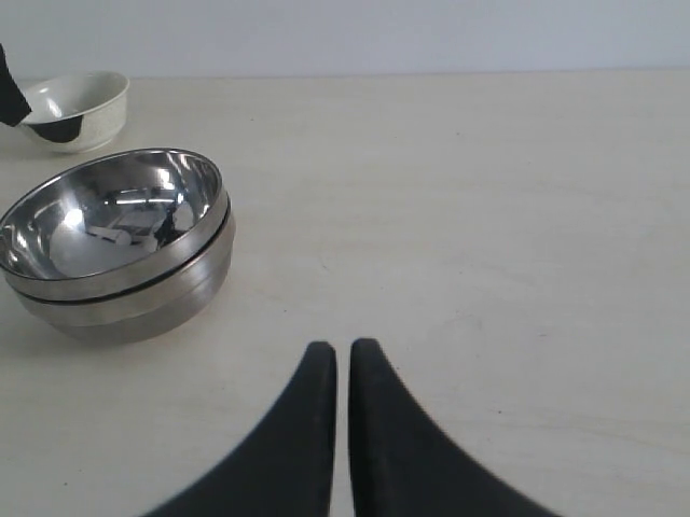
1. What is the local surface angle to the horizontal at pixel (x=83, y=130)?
67°
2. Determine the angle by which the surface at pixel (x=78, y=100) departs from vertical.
54°
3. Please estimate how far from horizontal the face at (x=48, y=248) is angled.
49°
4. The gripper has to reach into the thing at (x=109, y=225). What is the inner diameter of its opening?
5.0 in
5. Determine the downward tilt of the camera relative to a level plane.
41°
